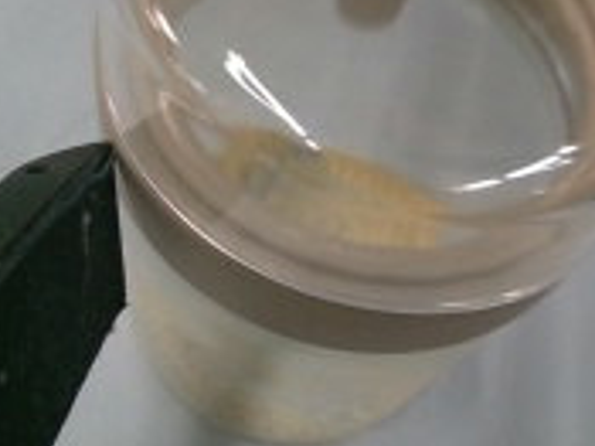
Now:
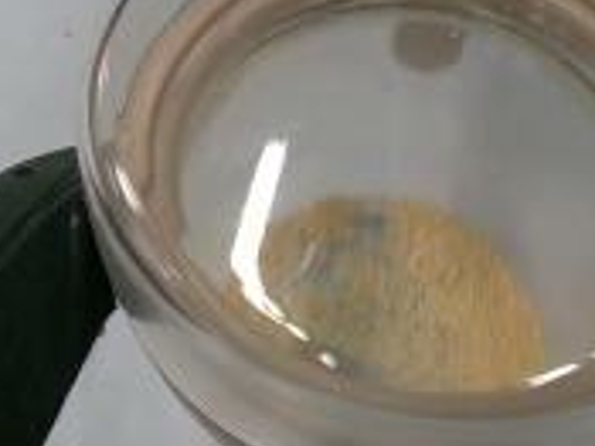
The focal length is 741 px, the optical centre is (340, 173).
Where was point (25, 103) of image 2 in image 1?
out of view
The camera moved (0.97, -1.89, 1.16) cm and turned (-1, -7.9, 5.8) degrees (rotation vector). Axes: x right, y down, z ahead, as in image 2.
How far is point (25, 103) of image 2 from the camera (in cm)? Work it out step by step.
Match in image 1: out of view, so can't triangulate
Estimated depth ≈ 20.6 cm
